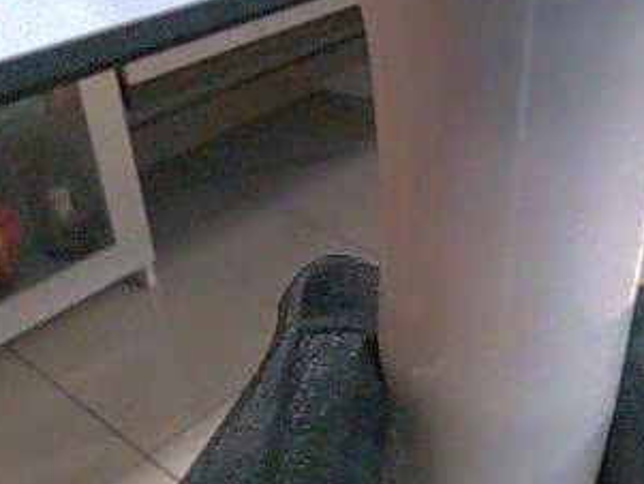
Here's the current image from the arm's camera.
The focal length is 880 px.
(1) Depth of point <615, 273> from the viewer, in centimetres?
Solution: 6.3 centimetres.
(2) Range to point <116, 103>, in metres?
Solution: 1.217 metres.
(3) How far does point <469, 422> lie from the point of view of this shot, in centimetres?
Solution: 6.7 centimetres.
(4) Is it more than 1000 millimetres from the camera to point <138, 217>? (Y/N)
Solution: Y.
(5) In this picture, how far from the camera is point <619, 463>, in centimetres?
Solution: 6.9 centimetres.
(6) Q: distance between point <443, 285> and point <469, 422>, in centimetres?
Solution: 1.2 centimetres.
